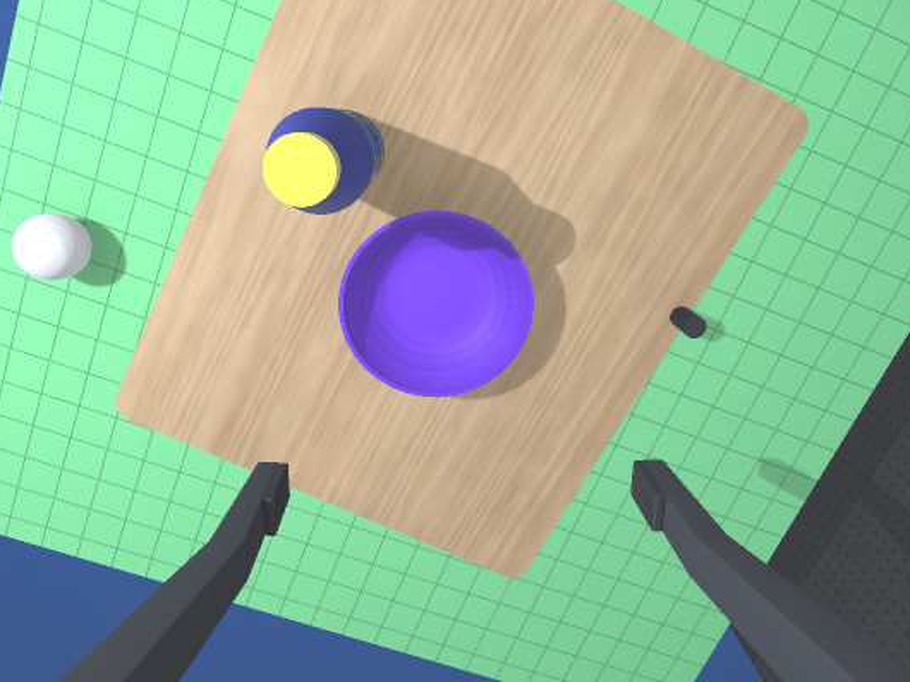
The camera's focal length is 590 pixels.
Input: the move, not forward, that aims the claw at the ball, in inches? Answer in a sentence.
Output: Shift it 9 inches to the left and 1 inch up.
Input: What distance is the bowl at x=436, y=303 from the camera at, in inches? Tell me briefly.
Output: Close to 16 inches.
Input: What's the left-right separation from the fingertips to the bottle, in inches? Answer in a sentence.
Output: That's 2 inches to the left.
